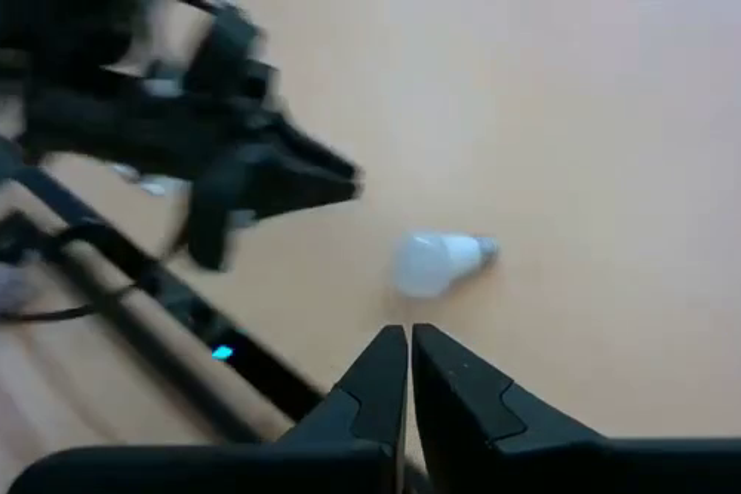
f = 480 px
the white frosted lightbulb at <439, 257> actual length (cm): 7.5
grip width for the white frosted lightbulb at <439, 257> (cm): 5.3
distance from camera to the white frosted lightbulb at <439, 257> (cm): 40.7
